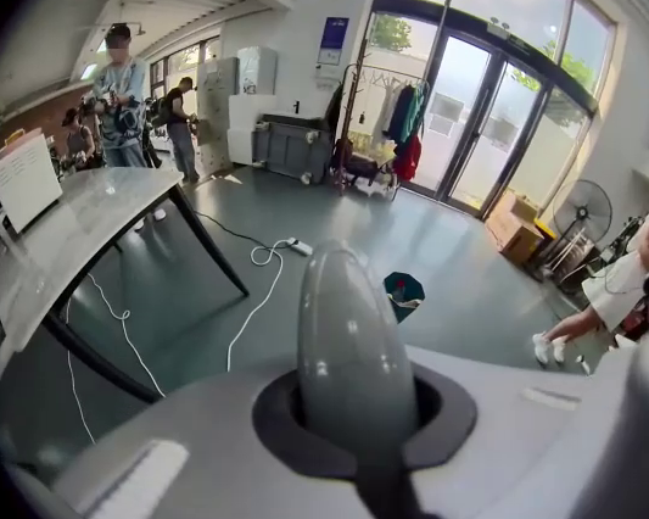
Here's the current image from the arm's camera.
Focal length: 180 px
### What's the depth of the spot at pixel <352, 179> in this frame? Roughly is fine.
approximately 2.3 meters

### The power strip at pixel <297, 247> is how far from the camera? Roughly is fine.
approximately 1.3 meters

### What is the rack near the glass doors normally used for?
It is used for hanging clothes.

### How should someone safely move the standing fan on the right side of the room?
Switch it off and unplug it first, then lift it by its stand rather than by the blade cage.

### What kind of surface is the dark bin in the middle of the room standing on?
A smooth grey-green floor

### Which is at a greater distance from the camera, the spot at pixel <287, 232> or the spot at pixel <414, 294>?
the spot at pixel <287, 232>

